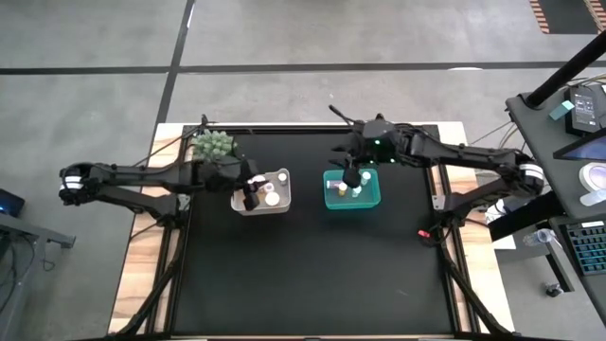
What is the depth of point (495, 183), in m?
0.770
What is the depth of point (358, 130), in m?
0.834
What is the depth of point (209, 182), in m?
0.754
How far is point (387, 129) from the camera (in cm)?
69.6
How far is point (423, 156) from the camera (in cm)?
70.2
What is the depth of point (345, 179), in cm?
78.9
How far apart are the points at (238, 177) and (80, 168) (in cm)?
37.3
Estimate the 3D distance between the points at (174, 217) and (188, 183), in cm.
23.9
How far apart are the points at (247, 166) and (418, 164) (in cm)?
43.0
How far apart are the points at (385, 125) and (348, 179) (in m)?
0.168
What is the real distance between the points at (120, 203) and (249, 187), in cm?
34.3
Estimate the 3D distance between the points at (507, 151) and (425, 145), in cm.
17.0
